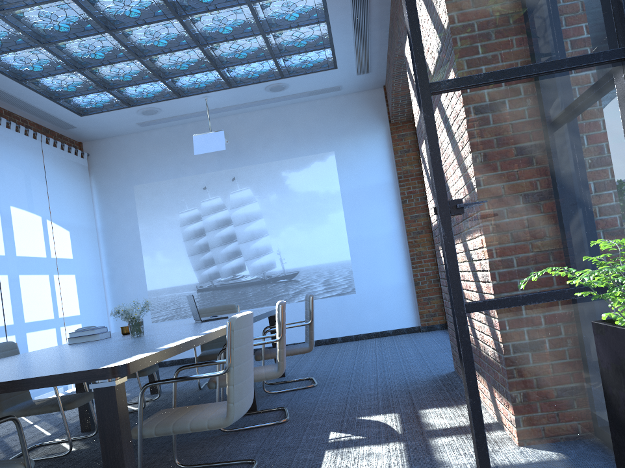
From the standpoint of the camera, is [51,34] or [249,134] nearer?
[51,34]

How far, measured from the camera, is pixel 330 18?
6.70 metres

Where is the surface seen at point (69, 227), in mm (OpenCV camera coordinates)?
(-3756, -99, 8861)

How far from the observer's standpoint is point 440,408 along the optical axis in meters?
4.12

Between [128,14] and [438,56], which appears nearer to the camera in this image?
[438,56]

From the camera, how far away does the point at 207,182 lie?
381 inches

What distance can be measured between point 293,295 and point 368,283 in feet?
4.08

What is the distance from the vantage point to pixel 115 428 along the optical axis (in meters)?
2.45

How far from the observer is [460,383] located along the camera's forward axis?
16.0ft

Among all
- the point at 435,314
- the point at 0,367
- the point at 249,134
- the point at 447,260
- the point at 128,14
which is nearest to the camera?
the point at 447,260

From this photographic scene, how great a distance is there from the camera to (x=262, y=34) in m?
6.86

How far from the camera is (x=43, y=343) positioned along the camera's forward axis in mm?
7654

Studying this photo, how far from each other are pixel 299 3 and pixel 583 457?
546cm

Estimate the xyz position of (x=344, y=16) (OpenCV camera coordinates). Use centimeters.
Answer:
(37, -250, 671)

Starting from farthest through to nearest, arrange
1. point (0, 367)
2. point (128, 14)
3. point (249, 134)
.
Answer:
point (249, 134), point (128, 14), point (0, 367)

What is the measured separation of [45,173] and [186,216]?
2244mm

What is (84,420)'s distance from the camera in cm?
513

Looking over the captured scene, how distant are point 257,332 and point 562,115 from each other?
7771 mm

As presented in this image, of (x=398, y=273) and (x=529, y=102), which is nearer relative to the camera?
(x=529, y=102)

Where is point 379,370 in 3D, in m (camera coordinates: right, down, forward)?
(0.71, 1.46, 6.12)

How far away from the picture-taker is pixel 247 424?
451cm

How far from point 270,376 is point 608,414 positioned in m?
3.49

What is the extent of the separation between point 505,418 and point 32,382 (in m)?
1.92
